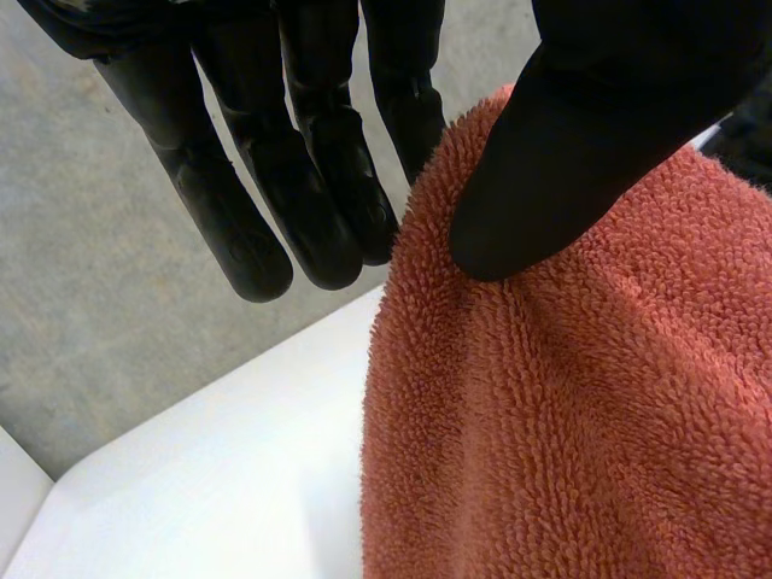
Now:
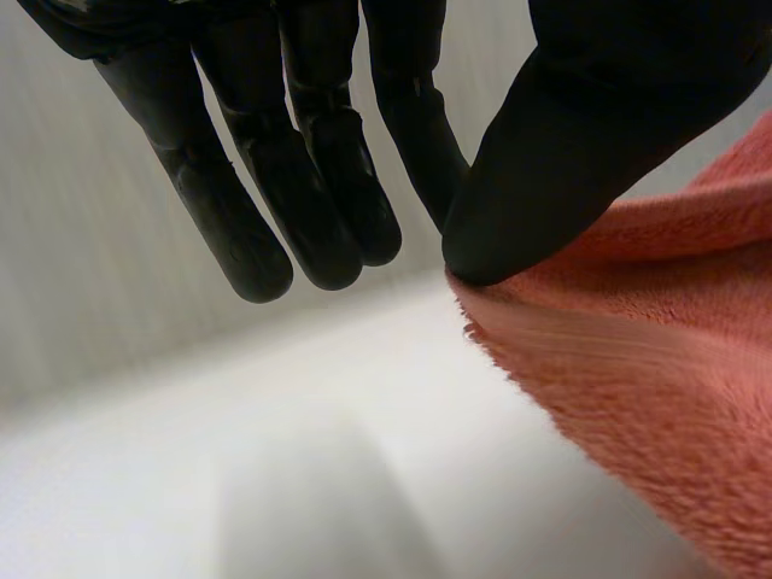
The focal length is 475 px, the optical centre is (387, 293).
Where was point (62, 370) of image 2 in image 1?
[143, 386]
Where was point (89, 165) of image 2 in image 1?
[128, 219]
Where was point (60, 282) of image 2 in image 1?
[126, 317]
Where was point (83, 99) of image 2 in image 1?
[112, 167]
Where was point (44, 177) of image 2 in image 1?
[95, 237]
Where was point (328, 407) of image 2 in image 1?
[360, 374]
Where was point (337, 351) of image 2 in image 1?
[357, 329]
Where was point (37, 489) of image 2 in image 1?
[161, 472]
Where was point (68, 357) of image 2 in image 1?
[145, 375]
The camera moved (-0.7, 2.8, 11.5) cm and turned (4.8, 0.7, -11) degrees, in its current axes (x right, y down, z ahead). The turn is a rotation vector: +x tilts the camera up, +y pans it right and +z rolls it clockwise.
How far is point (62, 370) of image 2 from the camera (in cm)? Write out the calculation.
Same point in image 1: (143, 386)
Lens distortion: small
Without the rotation = (143, 386) rotated by (-4.8, -0.7, 11) degrees = (114, 378)
Shift in x = 114 - 62 = 52 px
Pixels from centre = 114 - 387 = -273 px
Depth = (focal length * move right - pixels from centre * move ahead) / shift = (475 * (-0.7) - (-273) * 11.5) / 52 = (-332.5 - (-3139.5)) / 52 = 2807 / 52 = 54.0 cm
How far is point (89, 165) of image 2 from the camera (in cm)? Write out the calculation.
Same point in image 1: (128, 219)
Lens distortion: small
Without the rotation = (128, 219) rotated by (-4.8, -0.7, 11) degrees = (139, 211)
Shift in x = 139 - 89 = 50 px
Pixels from centre = 139 - 387 = -248 px
Depth = (focal length * move right - pixels from centre * move ahead) / shift = (475 * (-0.7) - (-248) * 11.5) / 50 = (-332.5 - (-2852)) / 50 = 2519.5 / 50 = 50.4 cm
